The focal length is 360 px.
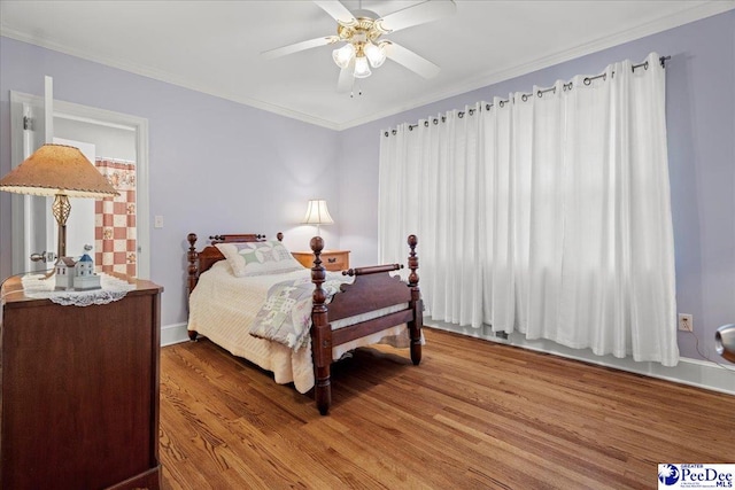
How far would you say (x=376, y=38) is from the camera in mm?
2189

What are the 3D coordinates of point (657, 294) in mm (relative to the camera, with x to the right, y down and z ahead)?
(2007, 342, 2473)

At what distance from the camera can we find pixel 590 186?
9.13 feet

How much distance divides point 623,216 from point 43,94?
14.7 feet

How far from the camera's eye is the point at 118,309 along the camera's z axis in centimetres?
137

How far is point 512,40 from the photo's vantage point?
2803 millimetres

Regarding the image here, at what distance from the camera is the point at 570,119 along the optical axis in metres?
2.88

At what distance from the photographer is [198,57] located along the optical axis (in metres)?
3.04

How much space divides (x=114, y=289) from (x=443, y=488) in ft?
5.09

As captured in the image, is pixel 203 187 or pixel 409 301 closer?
pixel 409 301

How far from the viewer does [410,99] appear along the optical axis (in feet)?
13.2

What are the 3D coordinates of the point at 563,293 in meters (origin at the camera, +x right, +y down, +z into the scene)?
(1.59, 0.39, 2.91)

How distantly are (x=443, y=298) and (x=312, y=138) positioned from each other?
104 inches

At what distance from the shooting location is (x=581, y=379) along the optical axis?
2.57 metres

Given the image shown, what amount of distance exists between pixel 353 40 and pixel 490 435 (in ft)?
7.83

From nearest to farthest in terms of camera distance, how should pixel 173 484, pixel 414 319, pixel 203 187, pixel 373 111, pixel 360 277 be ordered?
1. pixel 173 484
2. pixel 360 277
3. pixel 414 319
4. pixel 203 187
5. pixel 373 111

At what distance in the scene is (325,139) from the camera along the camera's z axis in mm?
4816

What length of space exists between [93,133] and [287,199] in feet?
8.54

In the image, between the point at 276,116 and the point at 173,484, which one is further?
the point at 276,116

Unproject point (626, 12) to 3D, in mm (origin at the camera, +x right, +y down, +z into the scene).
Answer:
(1770, -1593, 2441)

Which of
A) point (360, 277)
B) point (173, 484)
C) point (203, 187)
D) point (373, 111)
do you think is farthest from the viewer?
point (373, 111)

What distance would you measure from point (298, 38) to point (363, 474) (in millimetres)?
2907

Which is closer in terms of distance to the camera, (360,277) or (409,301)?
(360,277)
